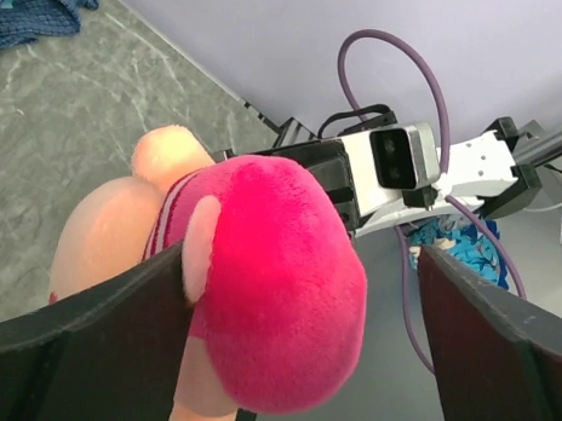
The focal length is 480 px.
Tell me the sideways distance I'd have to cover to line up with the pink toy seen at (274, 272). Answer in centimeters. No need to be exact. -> From here, 1 cm left.
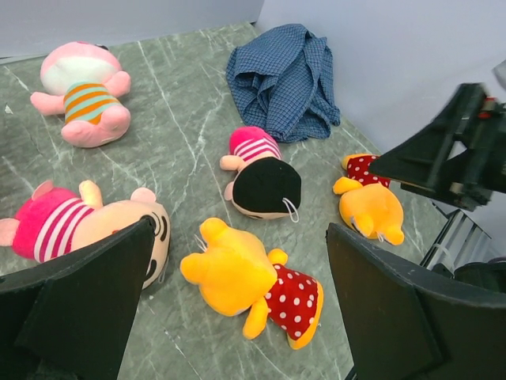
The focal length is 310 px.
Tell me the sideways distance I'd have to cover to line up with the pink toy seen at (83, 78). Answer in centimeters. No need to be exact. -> From here, 25 cm left.
